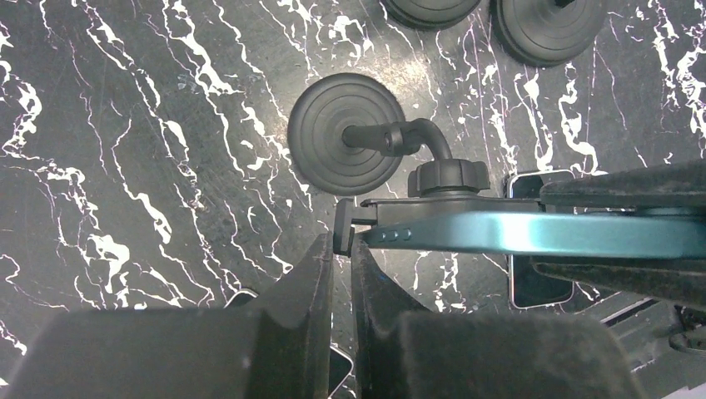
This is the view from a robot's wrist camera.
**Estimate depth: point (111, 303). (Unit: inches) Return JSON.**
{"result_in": 13.7}

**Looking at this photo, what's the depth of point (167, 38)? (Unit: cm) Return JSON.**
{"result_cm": 32.1}

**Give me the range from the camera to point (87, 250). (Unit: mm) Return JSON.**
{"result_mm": 339}

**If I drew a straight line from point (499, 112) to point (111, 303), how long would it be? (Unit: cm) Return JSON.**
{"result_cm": 42.9}

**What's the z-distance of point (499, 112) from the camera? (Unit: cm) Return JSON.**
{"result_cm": 36.3}

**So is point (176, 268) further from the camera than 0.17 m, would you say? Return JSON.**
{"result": true}

